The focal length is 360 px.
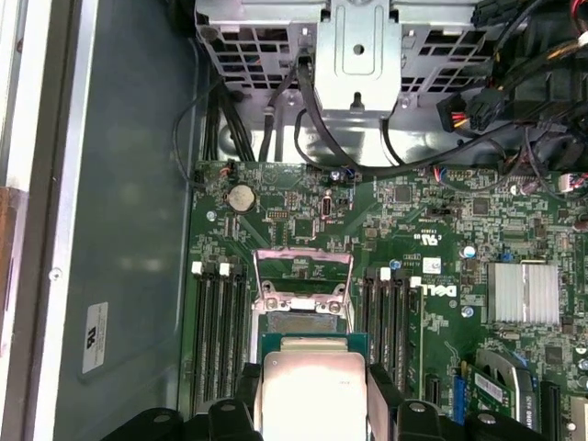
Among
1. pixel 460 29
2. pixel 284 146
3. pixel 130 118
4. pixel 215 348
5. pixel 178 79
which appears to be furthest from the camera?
pixel 284 146

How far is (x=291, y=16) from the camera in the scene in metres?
0.211

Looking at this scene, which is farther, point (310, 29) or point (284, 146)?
point (284, 146)

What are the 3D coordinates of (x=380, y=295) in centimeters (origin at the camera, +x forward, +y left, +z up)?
(26.6, -6.3, -5.2)

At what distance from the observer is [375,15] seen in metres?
0.205

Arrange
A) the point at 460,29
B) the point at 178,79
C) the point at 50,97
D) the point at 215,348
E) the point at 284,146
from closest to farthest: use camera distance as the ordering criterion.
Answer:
the point at 50,97 < the point at 460,29 < the point at 178,79 < the point at 215,348 < the point at 284,146

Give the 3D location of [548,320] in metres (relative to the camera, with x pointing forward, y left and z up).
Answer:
(0.254, -0.180, -0.068)

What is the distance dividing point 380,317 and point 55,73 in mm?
237

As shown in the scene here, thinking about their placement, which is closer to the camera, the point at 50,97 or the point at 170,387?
the point at 50,97

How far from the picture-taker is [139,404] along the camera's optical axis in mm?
217

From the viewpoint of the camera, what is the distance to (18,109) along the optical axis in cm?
32.6

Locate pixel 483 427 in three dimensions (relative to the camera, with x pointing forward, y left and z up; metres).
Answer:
(0.097, -0.051, -0.055)

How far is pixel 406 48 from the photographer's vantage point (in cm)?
23.0

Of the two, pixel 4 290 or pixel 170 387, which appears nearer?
pixel 170 387

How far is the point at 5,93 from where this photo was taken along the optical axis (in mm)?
328

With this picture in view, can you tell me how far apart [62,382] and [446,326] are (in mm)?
238

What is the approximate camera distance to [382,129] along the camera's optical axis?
0.955 ft

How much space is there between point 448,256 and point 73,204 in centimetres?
24.2

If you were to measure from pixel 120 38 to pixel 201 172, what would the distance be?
124 millimetres

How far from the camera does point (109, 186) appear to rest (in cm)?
16.6

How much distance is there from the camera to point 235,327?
10.66 inches

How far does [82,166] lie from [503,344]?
28.6cm

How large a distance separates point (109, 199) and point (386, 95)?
15.3cm
